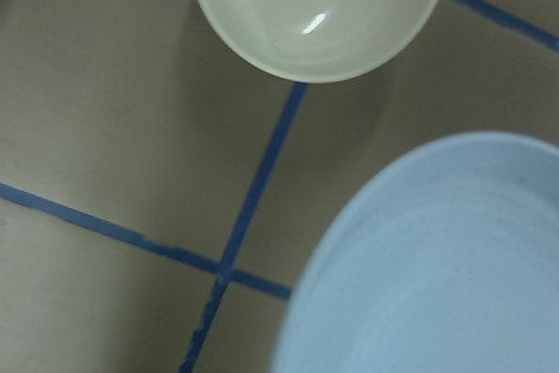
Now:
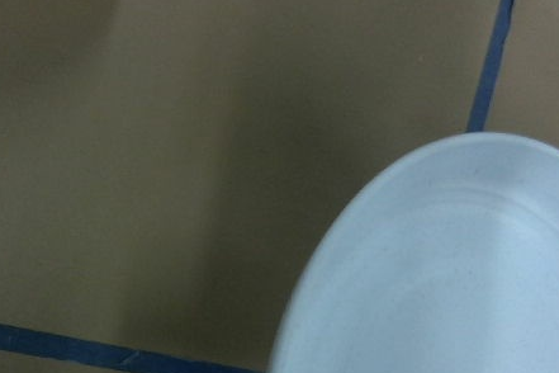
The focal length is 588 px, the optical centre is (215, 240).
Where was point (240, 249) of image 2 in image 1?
hidden
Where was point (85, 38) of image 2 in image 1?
[358, 140]
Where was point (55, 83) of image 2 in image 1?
[338, 164]
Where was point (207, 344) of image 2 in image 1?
hidden
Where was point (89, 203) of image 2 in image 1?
hidden
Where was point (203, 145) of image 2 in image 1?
hidden
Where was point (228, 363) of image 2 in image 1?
hidden
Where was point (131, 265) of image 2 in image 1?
hidden
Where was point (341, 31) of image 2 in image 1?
hidden
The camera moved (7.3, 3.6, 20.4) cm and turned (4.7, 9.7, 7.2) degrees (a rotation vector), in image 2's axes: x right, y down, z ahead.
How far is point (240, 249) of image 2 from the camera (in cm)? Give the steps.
In image 1: hidden, so can't triangulate
Estimated depth ≈ 25.9 cm
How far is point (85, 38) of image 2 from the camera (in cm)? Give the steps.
In image 1: (358, 140)
Lens distortion: small
Corrected for the turn = (358, 140) rotated by (-4.7, -9.7, -7.2) degrees = (245, 181)
Disparity in x = 245 - 85 = 160 px
Pixels from centre = 245 - 215 = 30 px
Depth = (focal length · move right - pixels from centre · move ahead) / disparity = (588 · 7.3 - 30 · 20.4) / 160 = (4292.4 - 612) / 160 = 3680.4 / 160 = 23.0 cm
